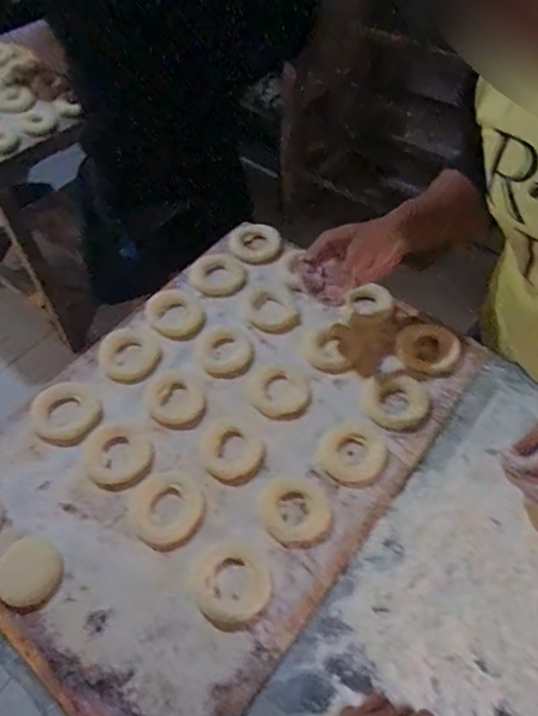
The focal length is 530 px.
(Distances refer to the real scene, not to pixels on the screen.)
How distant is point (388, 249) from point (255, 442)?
0.909 feet

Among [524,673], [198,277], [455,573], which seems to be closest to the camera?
[524,673]

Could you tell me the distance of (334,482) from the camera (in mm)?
588

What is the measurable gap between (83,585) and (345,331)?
0.429 m

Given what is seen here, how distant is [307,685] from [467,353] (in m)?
0.434

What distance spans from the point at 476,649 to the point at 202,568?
273mm

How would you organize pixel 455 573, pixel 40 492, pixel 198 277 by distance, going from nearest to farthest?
pixel 455 573
pixel 40 492
pixel 198 277

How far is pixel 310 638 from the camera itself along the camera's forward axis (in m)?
0.504

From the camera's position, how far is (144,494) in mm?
584

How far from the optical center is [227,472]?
1.951ft

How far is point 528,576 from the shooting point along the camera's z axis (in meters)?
0.530

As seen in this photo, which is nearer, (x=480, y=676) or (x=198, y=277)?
(x=480, y=676)

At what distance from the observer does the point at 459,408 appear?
0.641 metres

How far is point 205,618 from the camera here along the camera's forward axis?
512mm

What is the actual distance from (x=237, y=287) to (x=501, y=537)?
0.453 meters

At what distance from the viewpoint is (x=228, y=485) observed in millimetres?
588

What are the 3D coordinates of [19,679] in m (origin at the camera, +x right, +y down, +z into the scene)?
(-0.238, 0.306, 0.500)

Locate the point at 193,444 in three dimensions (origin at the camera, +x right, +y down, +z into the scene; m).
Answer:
(-0.088, 0.102, 0.613)

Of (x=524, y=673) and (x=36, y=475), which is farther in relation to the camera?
(x=36, y=475)

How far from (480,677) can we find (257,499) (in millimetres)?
266

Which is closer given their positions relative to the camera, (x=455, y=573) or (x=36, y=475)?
(x=455, y=573)

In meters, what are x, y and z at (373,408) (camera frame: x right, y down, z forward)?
(0.127, 0.061, 0.635)

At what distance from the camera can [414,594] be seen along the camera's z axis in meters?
0.524
